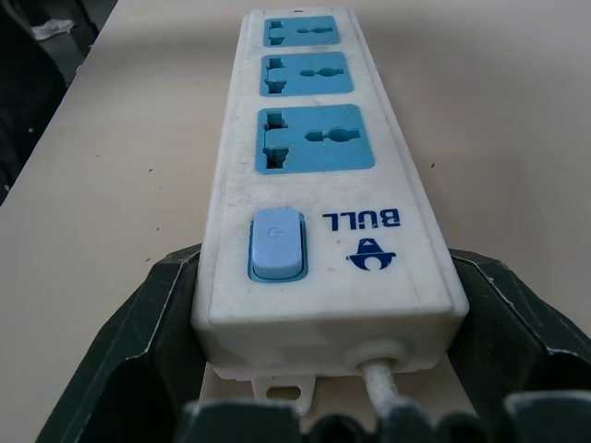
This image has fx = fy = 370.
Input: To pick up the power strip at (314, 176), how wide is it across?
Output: 5.8 centimetres
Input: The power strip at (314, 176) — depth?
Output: 9.4 centimetres
